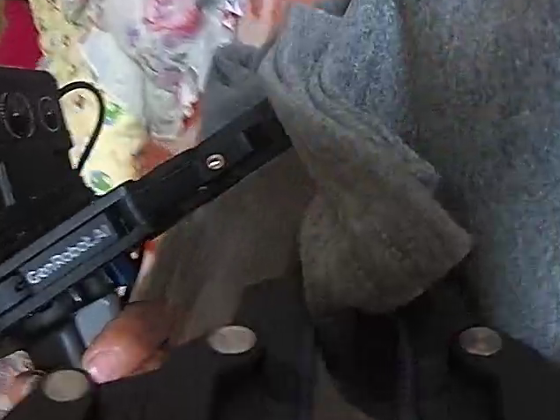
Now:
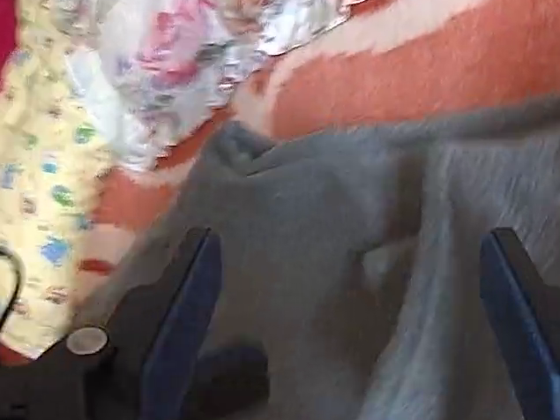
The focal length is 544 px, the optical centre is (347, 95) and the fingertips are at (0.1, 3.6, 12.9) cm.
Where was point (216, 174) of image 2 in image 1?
[221, 96]
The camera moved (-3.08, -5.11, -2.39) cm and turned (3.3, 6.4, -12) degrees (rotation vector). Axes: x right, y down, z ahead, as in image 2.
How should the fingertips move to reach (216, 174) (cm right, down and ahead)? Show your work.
Match in image 1: (221, 96)
Lens distortion: small
Without the rotation = (221, 96) rotated by (-3.3, -6.4, 12) degrees = (155, 94)
Shift in y = 94 − 174 = -80 px
Pixels from centre = 94 − 95 = -1 px
Depth = (focal length × move down − pixels from centre × move ahead) ÷ shift = (544 × (-5.11) − (-1) × (-2.39)) ÷ (-80) = (-2779.84 − 2.39) ÷ (-80) = -2782.23 ÷ (-80) = 34.8 cm
Right of the camera ≈ -8.6 cm
Down from the camera ≈ 5.2 cm
Offset = (right, down, depth) − fingertips = (-8.6, 5.2, 34.8) − (0.1, 3.6, 12.9) = (-8.7, 1.6, 21.9) cm
Between the fingers? no
